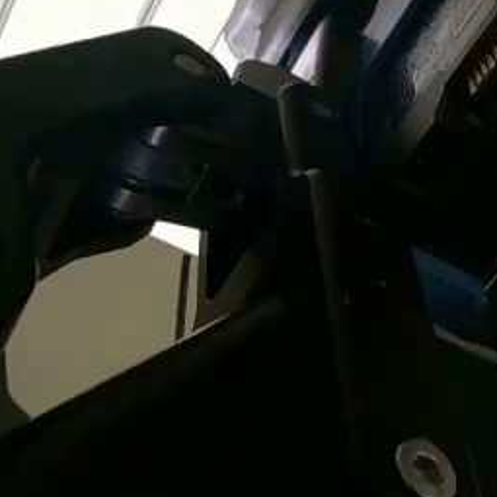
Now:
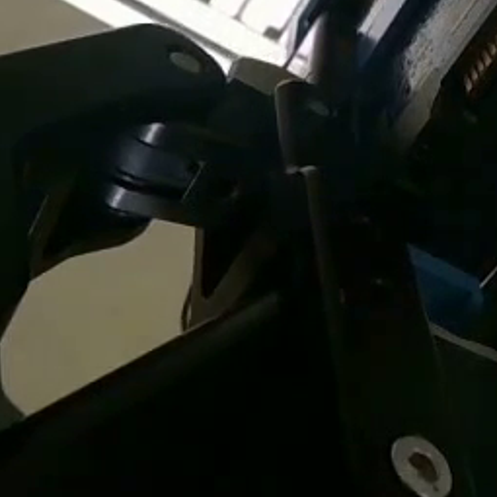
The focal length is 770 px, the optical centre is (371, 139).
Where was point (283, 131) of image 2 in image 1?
on the gripper
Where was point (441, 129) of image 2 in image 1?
moved
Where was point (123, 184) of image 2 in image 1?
on the gripper
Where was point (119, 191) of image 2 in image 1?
on the gripper
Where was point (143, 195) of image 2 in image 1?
on the gripper
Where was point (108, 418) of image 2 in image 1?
on the gripper
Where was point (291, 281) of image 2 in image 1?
on the gripper
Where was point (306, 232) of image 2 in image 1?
on the gripper
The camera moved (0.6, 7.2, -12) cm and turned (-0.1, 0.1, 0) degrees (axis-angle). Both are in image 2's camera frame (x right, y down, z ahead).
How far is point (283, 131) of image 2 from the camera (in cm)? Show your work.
Same point in image 1: it moves with the camera, so can't triangulate
Depth by eye ≈ 10.6 cm
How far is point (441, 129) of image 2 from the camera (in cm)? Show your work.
Same point in image 1: it moved, so can't triangulate
Depth by eye ≈ 11.1 cm
